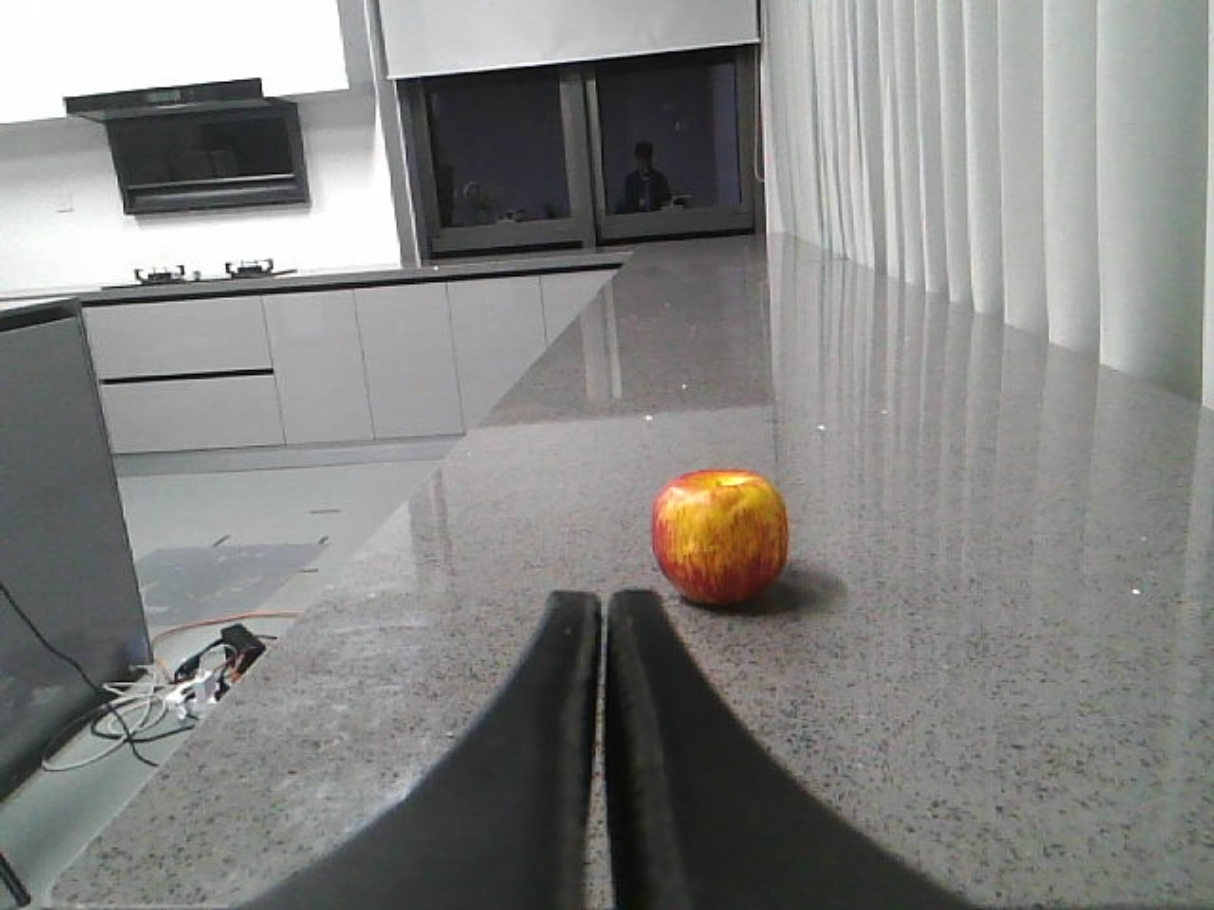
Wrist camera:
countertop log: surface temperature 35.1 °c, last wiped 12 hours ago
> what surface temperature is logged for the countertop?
the countertop's surface temperature is logged as 35.1 °c.
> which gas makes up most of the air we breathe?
nitrogen makes up most of it, at about 78 percent.
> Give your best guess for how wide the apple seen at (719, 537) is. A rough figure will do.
69 mm
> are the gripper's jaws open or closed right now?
they're almost fully closed, with just a thin gap between them.
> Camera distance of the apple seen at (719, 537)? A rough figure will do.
466 mm
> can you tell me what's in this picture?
a black gripper reaches over a speckled grey countertop toward a red and yellow apple, with kitchen cabinets, a stove, dark windows and white vertical blinds around it.
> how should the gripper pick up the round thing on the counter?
open the jaws wide, line them up on either side of it, and squeeze gently so it doesn't roll away or get bruised.
